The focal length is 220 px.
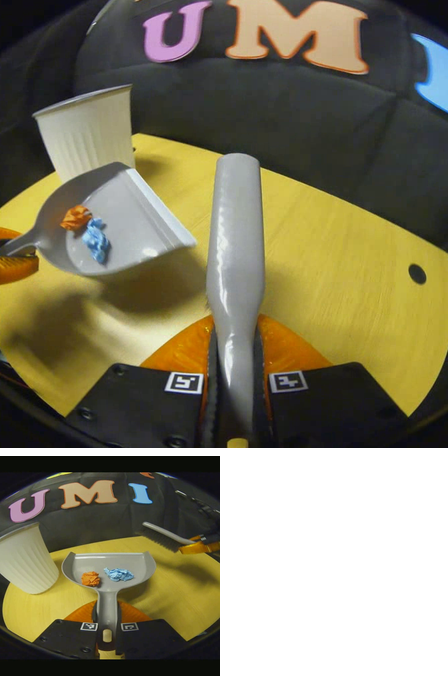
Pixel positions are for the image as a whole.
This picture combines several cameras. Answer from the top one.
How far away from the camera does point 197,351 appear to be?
0.084 metres

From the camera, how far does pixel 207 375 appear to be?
0.221 feet

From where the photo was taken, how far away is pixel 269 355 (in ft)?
0.260

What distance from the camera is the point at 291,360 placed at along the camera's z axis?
0.074 m

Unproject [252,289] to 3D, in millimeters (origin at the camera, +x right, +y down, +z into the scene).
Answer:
(14, 35, 101)

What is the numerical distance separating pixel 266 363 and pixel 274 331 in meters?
0.029

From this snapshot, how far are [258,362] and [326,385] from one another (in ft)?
0.113

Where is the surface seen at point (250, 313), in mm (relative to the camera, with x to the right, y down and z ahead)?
(12, 47, 95)

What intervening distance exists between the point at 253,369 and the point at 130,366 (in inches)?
2.08

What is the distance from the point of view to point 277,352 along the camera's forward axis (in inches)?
3.18

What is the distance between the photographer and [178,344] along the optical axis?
90mm

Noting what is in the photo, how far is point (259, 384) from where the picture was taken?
6.1 cm

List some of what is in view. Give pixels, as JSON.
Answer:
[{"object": "grey broom", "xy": [236, 250]}]

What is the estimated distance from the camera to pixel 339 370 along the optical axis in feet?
0.183

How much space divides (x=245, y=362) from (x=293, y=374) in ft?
0.087
